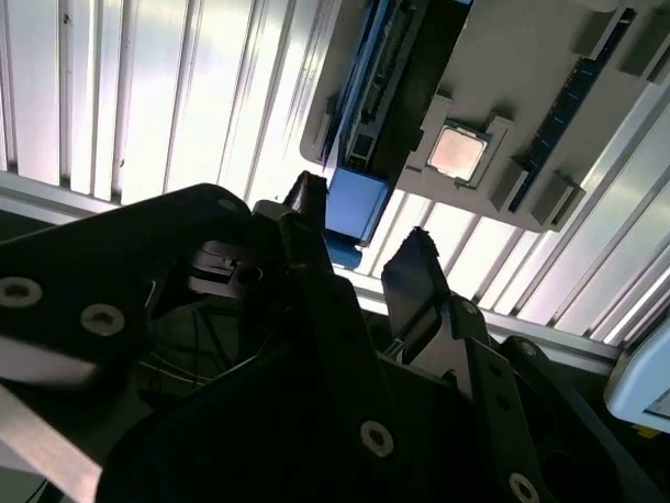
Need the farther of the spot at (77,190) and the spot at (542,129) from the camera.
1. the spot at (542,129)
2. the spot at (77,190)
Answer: 2.
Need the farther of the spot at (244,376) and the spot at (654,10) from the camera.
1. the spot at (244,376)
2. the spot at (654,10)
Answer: 2.
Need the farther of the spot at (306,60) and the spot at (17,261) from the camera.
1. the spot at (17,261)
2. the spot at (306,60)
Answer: 2.
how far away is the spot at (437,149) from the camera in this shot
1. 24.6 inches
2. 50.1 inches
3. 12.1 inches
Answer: 3.
